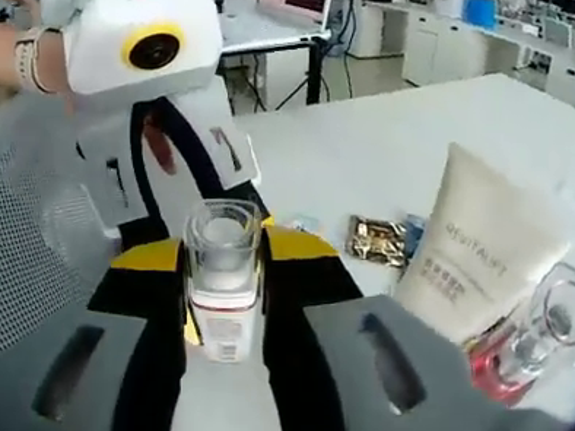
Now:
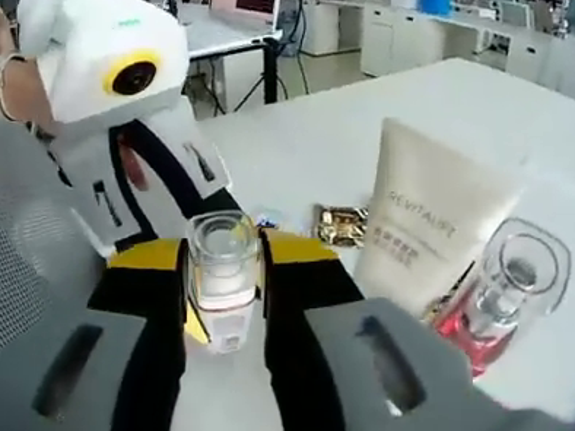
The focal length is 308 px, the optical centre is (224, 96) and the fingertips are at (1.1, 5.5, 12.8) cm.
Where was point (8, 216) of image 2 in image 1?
[37, 197]
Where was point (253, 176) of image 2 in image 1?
[291, 178]
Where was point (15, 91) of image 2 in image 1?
[48, 62]
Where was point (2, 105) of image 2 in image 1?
[35, 77]
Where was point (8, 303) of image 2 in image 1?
[29, 289]
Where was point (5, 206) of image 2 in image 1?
[35, 186]
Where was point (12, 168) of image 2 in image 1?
[47, 146]
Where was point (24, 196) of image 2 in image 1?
[56, 177]
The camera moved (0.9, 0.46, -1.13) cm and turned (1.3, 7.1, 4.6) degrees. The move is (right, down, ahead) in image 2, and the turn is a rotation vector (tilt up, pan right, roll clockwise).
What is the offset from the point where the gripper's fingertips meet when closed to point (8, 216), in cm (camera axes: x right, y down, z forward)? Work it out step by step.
Same point in image 1: (37, 197)
Lens distortion: too large to triangulate
Estimated depth ≈ 22.1 cm
Right of the camera ≈ -20.5 cm
Down from the camera ≈ 11.4 cm
From the fingertips = (right, down, depth) − fingertips = (-20.5, 11.4, 22.1) − (1.1, 5.5, 12.8) = (-21.6, 5.9, 9.3) cm
Is that point where the fingertips would close? no
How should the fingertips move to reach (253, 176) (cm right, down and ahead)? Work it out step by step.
Same point in image 1: (291, 178)
Lens distortion: small
Without the rotation = (291, 178) rotated by (-1.3, -7.1, -4.6) degrees = (259, 180)
Disparity in x = 259 − 253 = 6 px, too small to triangulate
Estimated depth ≈ 38.6 cm
Right of the camera ≈ 3.6 cm
Down from the camera ≈ 10.2 cm
From the fingertips = (right, down, depth) − fingertips = (3.6, 10.2, 38.6) − (1.1, 5.5, 12.8) = (2.5, 4.7, 25.8) cm
Is that point where the fingertips would close? no
